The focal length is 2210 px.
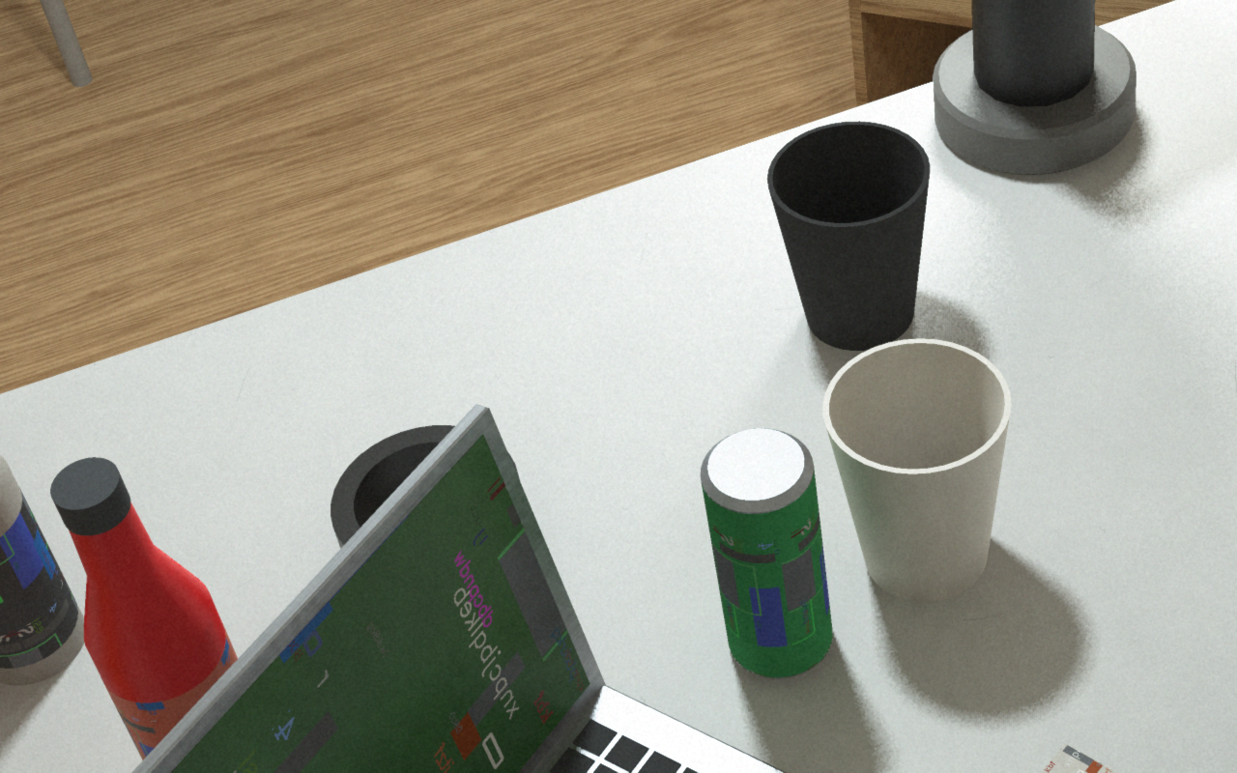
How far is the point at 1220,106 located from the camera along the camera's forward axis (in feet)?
4.469

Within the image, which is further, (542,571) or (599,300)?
(599,300)

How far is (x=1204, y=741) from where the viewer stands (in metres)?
1.043

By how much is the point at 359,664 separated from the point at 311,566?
25.2cm

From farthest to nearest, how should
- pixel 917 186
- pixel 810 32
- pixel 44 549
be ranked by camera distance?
pixel 810 32
pixel 917 186
pixel 44 549

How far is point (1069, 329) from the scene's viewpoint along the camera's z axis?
124.6cm

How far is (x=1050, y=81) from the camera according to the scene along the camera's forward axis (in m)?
1.319

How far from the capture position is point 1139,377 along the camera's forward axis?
1213mm

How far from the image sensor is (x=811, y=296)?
1.237 meters

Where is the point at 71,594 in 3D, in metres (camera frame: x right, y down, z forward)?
(-0.291, 0.111, 1.177)

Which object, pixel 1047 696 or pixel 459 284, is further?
pixel 459 284

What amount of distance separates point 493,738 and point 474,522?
0.113m

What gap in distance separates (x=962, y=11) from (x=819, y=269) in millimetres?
1168

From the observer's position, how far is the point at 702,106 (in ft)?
9.079

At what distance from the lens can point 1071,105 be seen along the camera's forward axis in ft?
4.357

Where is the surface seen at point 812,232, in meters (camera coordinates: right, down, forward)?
(0.104, -0.083, 1.185)
